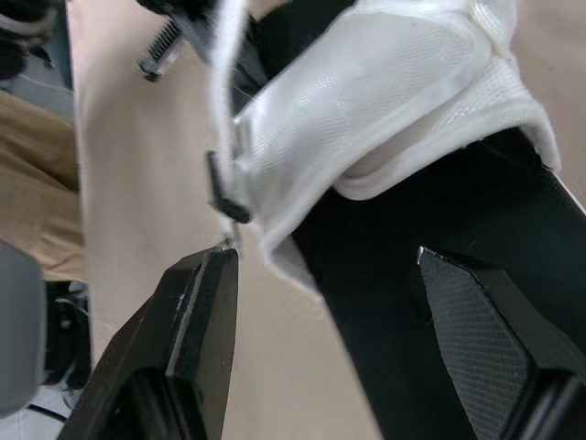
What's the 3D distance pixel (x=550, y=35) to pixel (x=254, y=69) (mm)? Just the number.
119

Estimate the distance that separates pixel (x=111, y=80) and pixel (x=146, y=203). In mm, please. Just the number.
142

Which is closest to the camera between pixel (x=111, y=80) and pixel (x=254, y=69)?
pixel (x=254, y=69)

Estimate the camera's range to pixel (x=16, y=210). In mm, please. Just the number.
619

